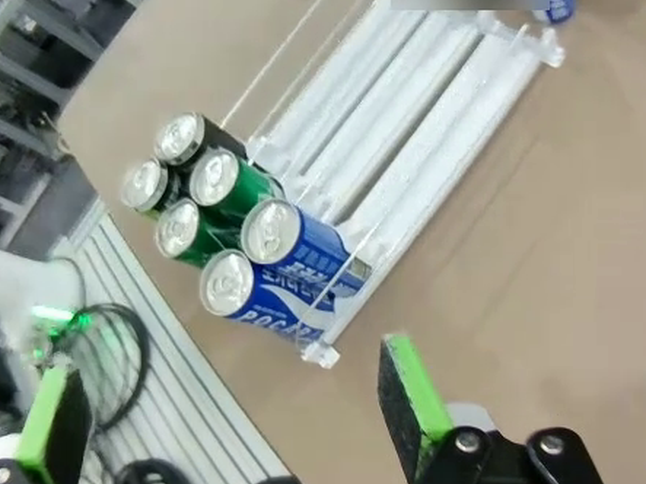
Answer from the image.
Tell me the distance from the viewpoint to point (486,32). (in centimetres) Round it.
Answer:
50 centimetres
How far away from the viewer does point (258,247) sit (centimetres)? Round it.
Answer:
39 centimetres
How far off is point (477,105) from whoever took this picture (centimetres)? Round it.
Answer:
49 centimetres
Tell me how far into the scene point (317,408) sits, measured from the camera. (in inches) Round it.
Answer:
19 inches
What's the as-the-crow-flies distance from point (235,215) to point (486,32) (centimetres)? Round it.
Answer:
32 centimetres
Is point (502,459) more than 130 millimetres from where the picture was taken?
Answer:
no
